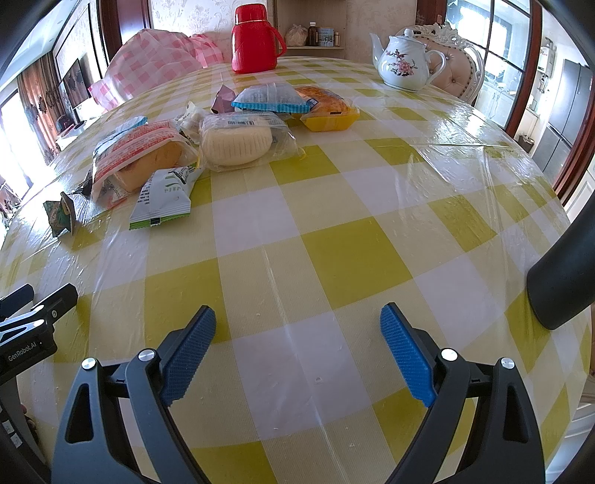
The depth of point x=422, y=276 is 13 cm.
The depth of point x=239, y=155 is 18 cm.
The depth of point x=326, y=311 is 12 cm.
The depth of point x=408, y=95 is 38 cm.
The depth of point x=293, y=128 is 25 cm.
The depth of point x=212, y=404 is 9 cm.
